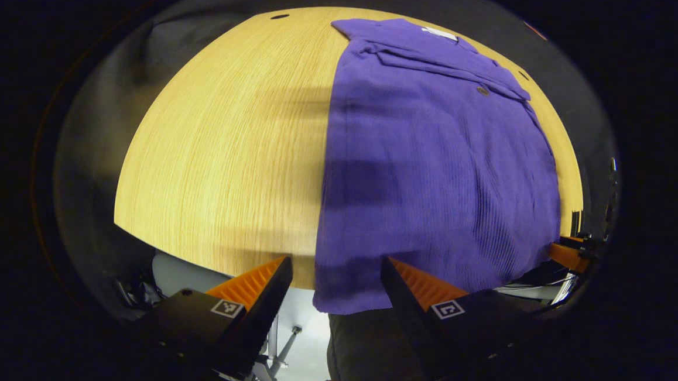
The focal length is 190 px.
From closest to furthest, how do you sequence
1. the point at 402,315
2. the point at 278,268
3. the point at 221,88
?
the point at 402,315 < the point at 278,268 < the point at 221,88

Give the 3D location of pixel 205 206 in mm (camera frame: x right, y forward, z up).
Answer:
(-124, 142, -17)

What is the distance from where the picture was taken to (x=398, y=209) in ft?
0.47

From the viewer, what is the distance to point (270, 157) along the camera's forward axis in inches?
6.09

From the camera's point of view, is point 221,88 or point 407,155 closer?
point 407,155

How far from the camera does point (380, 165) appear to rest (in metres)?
0.15

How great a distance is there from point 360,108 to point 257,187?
0.13 m

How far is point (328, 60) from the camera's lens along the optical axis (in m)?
0.19

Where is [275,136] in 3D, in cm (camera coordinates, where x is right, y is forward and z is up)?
(-5.9, 16.0, 5.7)

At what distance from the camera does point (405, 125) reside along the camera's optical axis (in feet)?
0.53

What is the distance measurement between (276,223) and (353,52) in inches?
10.21

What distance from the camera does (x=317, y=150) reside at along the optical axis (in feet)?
0.52

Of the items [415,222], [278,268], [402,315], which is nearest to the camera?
[402,315]

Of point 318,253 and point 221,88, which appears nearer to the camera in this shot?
point 318,253

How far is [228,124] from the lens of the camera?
16.4 centimetres

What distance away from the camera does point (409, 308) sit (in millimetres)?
79

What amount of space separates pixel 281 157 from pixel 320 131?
0.144 ft

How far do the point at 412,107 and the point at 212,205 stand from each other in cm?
22.7

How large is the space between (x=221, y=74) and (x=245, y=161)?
20.0cm

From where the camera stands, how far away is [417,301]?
0.08 meters

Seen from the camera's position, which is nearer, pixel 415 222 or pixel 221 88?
pixel 415 222

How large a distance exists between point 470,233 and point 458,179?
0.191 ft

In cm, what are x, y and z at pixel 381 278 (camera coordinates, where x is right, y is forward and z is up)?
(3.4, 13.3, -8.1)
